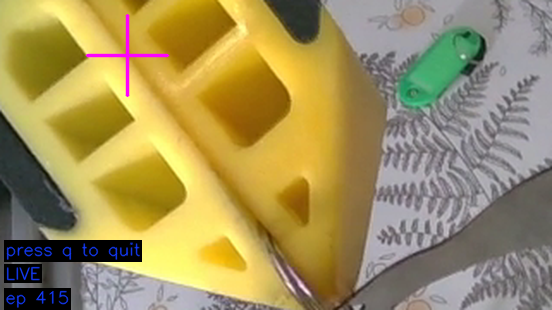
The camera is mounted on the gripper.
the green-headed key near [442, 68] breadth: 0.8 in
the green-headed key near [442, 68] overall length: 2.0 in
